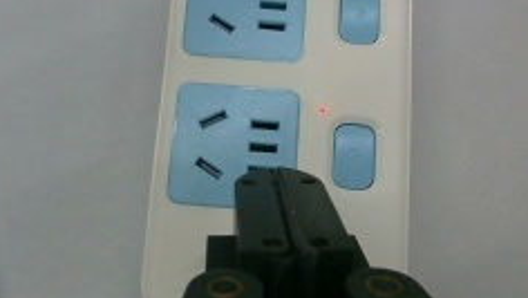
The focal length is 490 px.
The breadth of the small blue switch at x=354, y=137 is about 0.01 metres.
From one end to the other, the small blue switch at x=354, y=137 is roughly 0.02 metres.
